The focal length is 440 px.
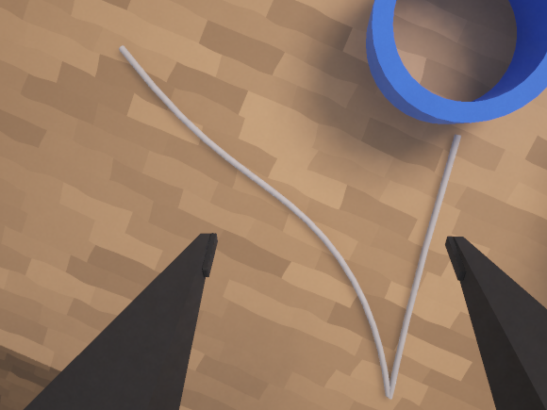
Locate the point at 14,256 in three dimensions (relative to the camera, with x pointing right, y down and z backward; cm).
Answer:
(-17.6, 3.5, -31.6)

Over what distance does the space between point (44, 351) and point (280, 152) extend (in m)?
0.220

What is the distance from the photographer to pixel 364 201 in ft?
0.903

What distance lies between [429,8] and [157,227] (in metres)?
0.214

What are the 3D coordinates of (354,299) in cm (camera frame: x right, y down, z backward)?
(5.3, 6.2, -28.7)

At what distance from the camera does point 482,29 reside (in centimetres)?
25.0

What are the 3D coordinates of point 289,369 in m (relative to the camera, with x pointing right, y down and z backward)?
(0.011, 0.112, -0.301)

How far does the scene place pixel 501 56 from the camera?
0.250 metres

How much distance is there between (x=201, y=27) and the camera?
0.272m

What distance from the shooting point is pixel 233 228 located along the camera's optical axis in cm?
29.0

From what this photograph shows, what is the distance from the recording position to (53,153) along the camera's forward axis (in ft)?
0.982

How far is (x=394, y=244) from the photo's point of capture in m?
0.277

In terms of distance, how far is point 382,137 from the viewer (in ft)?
0.877

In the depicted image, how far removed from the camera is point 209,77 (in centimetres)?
27.7
